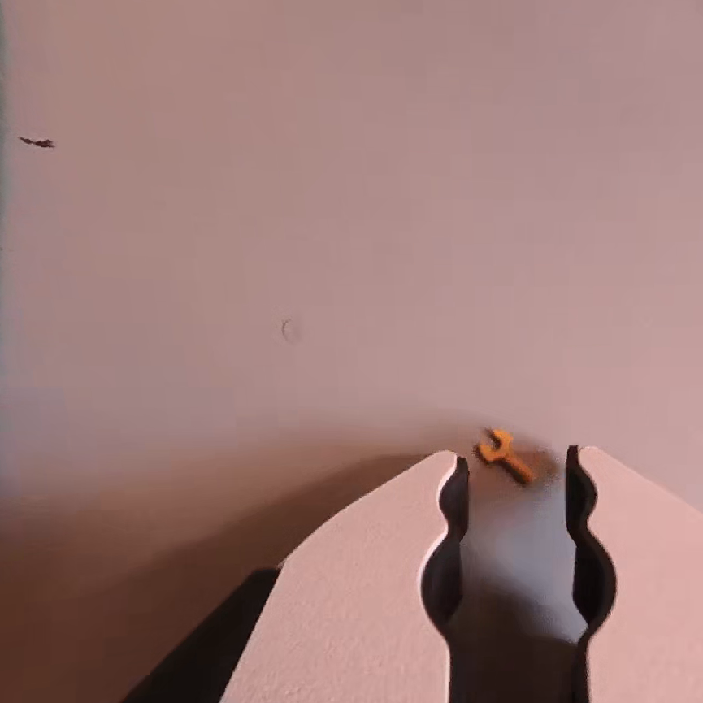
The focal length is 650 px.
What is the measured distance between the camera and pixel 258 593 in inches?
3.59

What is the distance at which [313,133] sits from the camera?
17.9 cm

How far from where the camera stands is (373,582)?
0.090 m

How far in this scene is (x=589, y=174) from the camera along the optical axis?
16.6 cm

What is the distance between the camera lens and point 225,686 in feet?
0.250

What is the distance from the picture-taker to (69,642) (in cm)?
14.5

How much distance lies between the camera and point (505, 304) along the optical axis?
0.157 meters

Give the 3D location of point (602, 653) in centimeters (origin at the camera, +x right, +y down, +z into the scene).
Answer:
(3.0, 3.6, 6.9)

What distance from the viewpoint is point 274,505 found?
149 mm

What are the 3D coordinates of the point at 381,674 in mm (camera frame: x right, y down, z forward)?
(3, 38, 73)

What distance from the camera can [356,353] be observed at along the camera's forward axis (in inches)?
6.23

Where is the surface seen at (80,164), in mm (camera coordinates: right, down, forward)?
(-58, -39, 183)
